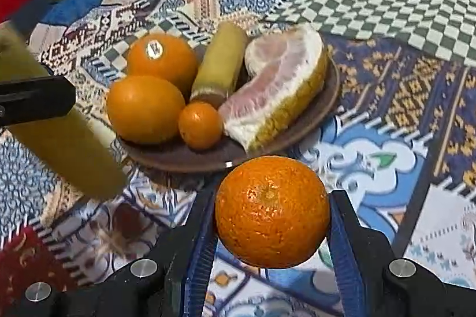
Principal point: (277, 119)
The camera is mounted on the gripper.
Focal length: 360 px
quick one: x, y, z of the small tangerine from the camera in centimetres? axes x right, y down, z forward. [-4.8, 0.7, 24.8]
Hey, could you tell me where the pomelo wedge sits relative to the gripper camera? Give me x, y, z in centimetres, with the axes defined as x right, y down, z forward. [0.8, -2.1, 25.6]
